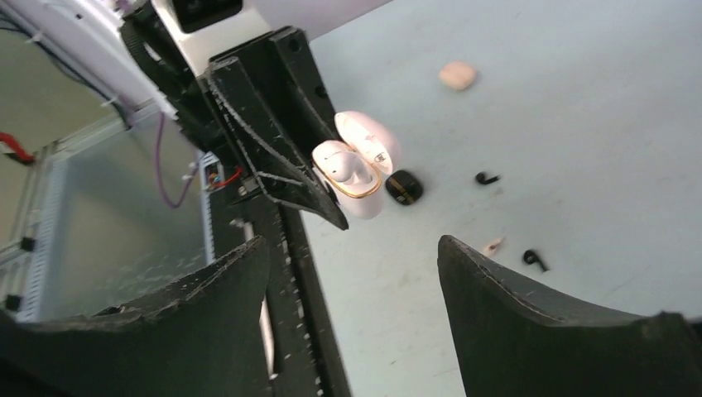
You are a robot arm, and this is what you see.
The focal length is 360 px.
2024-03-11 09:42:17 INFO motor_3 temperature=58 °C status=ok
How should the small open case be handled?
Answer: Hold it gently by its base and avoid forcing the lid, so the hinge isn't strained and nothing falls out.
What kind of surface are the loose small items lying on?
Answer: They are lying on a plain, light grey tabletop.
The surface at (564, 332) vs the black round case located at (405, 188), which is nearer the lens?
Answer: surface at (564, 332)
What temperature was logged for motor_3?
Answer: 58 °C
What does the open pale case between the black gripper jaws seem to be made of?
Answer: Smooth, glossy plastic
